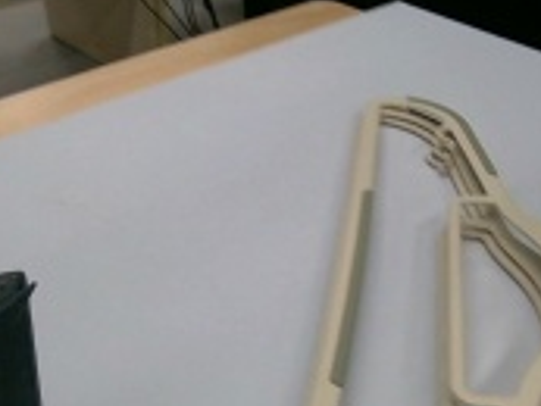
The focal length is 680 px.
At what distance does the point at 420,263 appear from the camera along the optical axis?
1.210 ft

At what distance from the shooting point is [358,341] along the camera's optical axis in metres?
0.319

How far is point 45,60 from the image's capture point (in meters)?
1.991

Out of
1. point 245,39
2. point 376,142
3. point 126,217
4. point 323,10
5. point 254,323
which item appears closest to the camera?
point 254,323

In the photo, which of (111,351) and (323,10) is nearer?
(111,351)

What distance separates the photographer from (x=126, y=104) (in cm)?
51.4

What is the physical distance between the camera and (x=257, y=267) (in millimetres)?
363

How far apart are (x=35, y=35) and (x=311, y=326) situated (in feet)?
6.741

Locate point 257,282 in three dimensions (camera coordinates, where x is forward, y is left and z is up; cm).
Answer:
(35.2, 0.6, -4.2)

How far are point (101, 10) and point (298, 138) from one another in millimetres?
1574

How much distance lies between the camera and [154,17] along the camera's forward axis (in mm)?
1749

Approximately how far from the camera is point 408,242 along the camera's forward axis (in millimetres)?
384

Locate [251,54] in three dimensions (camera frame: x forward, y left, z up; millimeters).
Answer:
(598, 16, 127)

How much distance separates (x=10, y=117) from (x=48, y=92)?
4.8cm

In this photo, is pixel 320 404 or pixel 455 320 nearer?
pixel 320 404

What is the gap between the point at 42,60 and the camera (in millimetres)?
1991

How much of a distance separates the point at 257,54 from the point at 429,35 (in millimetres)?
170
